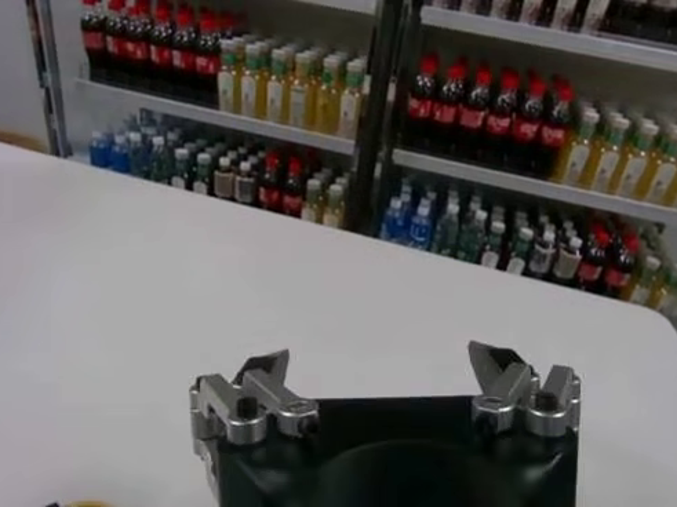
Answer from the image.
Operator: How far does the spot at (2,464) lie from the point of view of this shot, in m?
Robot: 0.282 m.
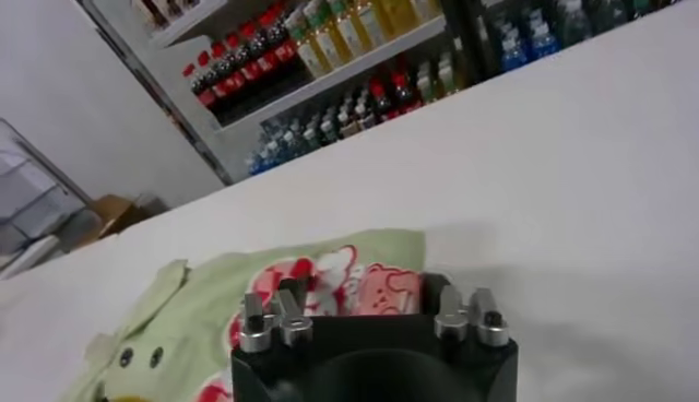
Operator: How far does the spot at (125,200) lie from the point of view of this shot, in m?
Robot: 2.602 m.
